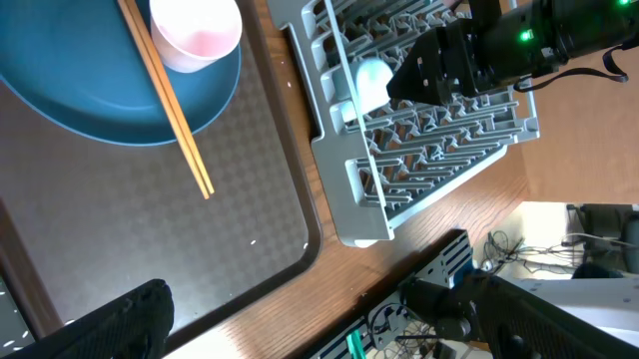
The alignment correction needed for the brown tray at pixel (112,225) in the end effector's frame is 204mm left and 106mm down.
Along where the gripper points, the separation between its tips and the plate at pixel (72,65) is 242mm.
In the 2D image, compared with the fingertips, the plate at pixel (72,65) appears higher.
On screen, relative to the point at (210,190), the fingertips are lower.
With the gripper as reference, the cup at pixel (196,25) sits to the left.
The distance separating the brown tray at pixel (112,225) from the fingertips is 298mm.
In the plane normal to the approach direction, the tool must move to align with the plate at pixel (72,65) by 231mm left and 37mm up.
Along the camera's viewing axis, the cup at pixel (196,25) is 293mm out.
